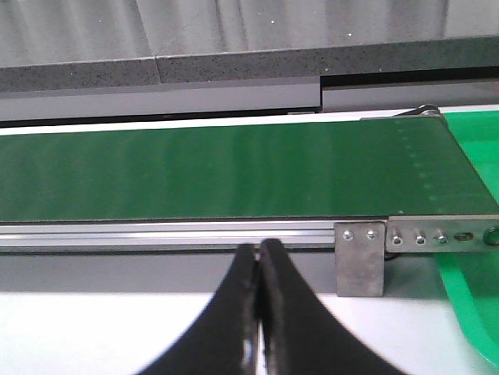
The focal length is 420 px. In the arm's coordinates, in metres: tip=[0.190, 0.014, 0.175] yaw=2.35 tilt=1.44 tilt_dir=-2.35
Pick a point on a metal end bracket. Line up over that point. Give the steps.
Metal end bracket: at (362, 257)
Going straight down, the gripper lands: below the image
Offset right in the image ~ 0.061 m
Offset up in the image ~ 0.141 m
Image right, in the arm's axes = (cos(yaw), sin(yaw)) = (cos(2.35), sin(2.35)) = (-0.703, 0.711)
Image up, in the arm's axes = (-sin(yaw), cos(yaw)) = (-0.711, -0.703)
Move = offset right * image right + offset up * image up = 0.061 * (-0.703, 0.711) + 0.141 * (-0.711, -0.703) = (-0.143, -0.056) m
Target = tip + move = (0.190, 0.014) + (-0.143, -0.056) = (0.047, -0.042) m
Distance to move = sqrt((-0.143)**2 + (-0.056)**2) = 0.154 m
Lined up to begin with (within 0.02 m)? 0.154 >= 0.02, so no
